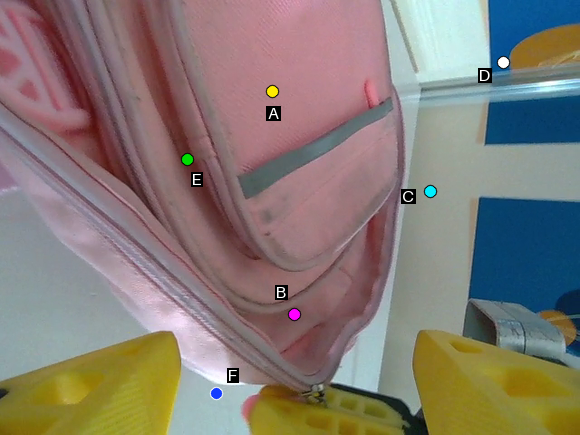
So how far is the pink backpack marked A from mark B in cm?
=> roughly 11.0 cm
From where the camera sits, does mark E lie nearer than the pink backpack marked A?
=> Yes.
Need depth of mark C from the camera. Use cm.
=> It's 75.8 cm away.
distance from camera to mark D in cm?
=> Its depth is about 67.1 cm.
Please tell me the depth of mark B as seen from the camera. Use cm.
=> Depth: 18.0 cm.
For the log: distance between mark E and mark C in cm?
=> Approximately 71.6 cm.
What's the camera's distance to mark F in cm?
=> The camera is 26.8 cm from mark F.
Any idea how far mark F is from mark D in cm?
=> Looks like 74.6 cm.
